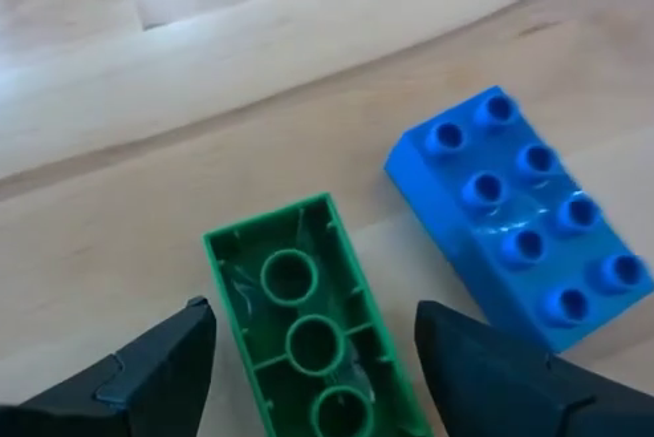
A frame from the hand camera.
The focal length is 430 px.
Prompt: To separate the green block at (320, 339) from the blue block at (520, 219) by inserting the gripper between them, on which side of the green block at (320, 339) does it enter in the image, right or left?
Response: right

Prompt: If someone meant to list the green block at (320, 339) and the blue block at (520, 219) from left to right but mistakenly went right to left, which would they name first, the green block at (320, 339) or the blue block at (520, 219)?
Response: the blue block

